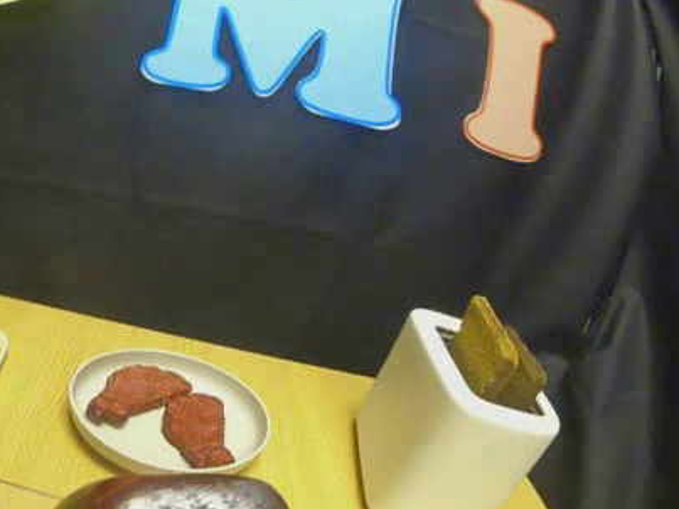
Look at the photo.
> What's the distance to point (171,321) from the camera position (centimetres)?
74.0 centimetres
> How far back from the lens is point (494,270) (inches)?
34.4 inches
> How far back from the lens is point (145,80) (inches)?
25.4 inches
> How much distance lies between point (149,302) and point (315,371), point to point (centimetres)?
25.7 centimetres
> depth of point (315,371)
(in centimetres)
71.1 centimetres
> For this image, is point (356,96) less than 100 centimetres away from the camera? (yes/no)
yes
